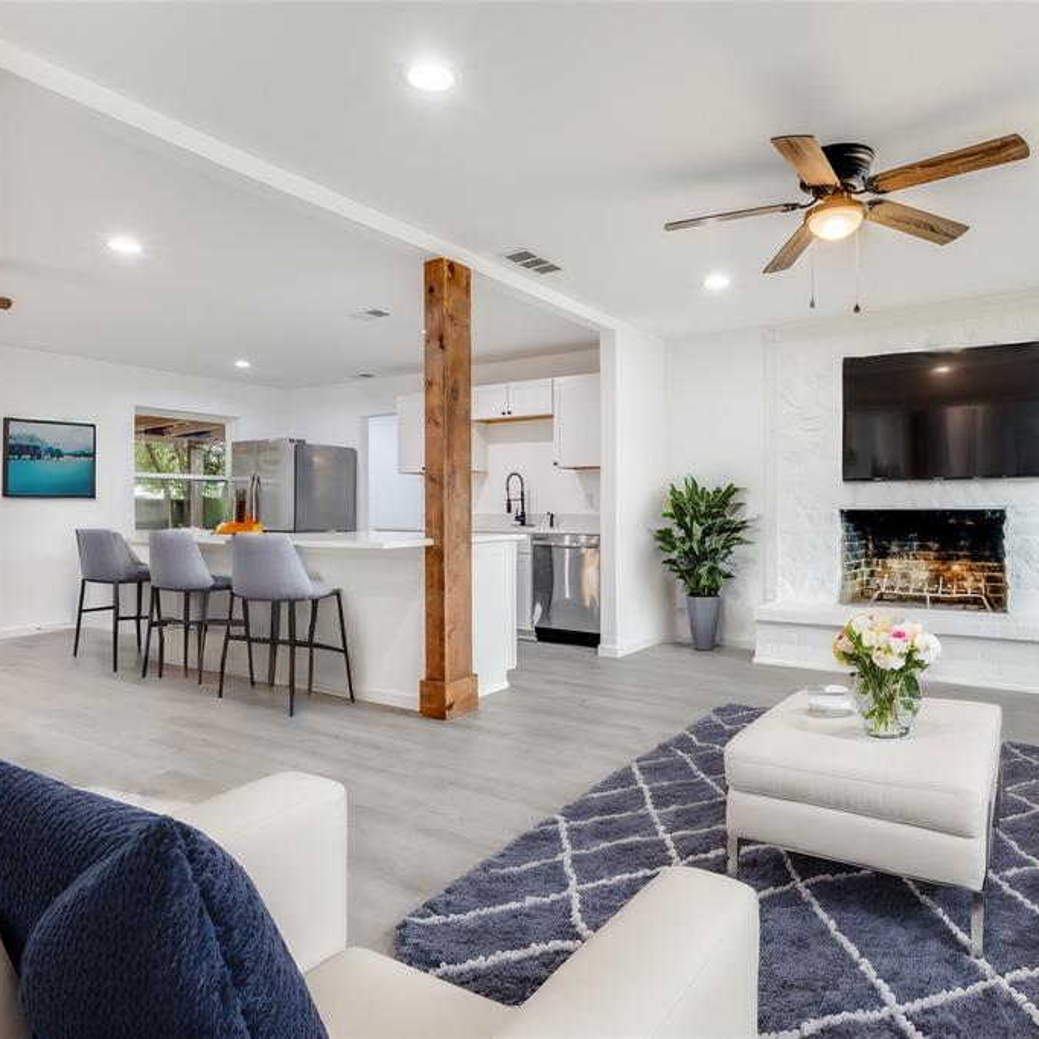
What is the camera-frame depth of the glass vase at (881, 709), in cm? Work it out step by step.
Edge pixels: (853, 696), (922, 696)
True size parallel to the image plane ≈ 21.0 cm
Size in the image = 922 - 853 = 69 px
Focal length ≈ 770 px
Depth = focal length * true size / size in the image = 770 * 21.0 / 69 = 234.3 cm
